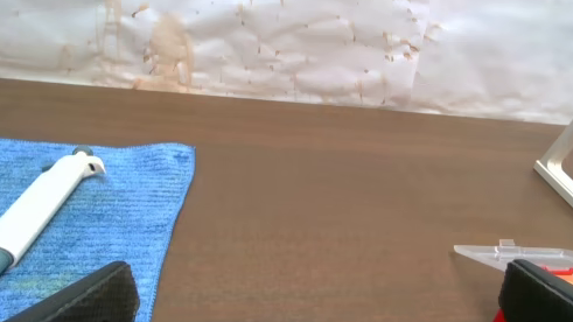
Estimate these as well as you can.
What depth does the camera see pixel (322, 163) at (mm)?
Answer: 476 millimeters
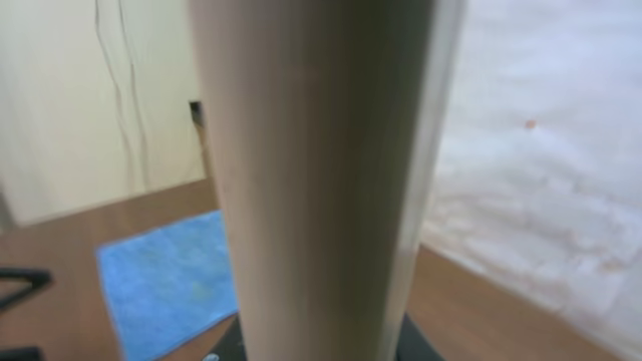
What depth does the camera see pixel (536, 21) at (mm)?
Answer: 405 millimeters
